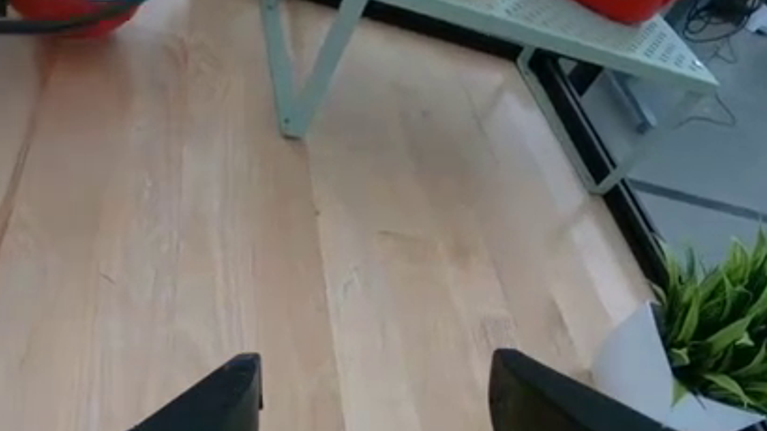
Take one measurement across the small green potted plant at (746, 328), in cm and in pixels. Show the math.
Physical size ≈ 9.9 cm
Opposite edges: (745, 248), (748, 425)
Size in pixels = √((748 - 745)² + (425 - 248)²) = 177 px
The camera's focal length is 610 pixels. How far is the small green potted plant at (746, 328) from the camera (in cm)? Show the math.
Distance from the camera = focal length · physical size / size in pixels = 610 · 9.9 / 177 = 34.1 cm
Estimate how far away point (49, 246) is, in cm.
33.1
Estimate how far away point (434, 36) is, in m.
0.66
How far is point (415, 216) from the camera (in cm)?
45.7
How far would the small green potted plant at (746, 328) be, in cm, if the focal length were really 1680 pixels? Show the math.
Distance from the camera = focal length · physical size / size in pixels = 1680 · 9.9 / 177 = 94.0 cm
